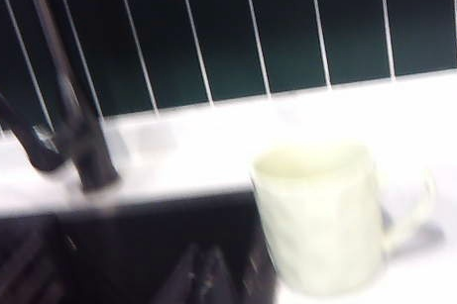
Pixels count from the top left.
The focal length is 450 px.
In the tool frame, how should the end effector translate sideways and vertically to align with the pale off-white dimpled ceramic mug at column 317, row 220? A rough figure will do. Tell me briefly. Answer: You'd move 49 millimetres right and 144 millimetres down.
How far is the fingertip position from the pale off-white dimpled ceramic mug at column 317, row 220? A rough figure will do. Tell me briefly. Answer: Estimated at 209 millimetres.
